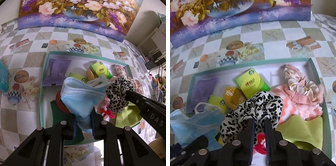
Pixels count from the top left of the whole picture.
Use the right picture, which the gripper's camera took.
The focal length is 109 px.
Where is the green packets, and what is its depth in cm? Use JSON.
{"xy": [252, 83], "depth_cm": 21.2}
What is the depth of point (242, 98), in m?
0.21
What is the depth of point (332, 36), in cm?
26.4
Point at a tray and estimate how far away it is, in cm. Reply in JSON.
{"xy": [327, 120], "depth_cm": 16.3}
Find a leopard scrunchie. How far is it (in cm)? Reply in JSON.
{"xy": [254, 112], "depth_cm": 12.5}
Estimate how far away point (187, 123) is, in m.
0.12
